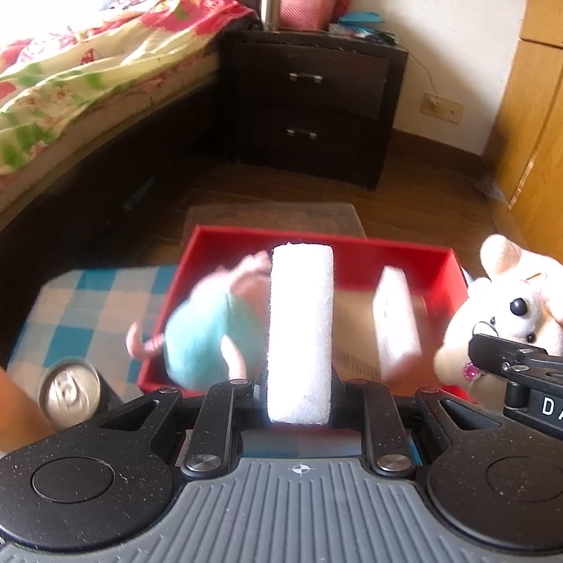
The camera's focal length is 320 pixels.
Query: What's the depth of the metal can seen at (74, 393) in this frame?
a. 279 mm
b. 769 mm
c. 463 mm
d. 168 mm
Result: d. 168 mm
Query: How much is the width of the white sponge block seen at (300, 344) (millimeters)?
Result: 18 mm
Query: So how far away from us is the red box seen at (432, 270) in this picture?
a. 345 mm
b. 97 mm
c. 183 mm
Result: a. 345 mm
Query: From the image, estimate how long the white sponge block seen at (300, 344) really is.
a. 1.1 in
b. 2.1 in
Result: b. 2.1 in
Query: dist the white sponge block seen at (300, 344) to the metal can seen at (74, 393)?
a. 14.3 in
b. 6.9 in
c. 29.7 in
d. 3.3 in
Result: b. 6.9 in
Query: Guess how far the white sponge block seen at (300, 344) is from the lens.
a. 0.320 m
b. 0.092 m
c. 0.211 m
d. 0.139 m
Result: b. 0.092 m
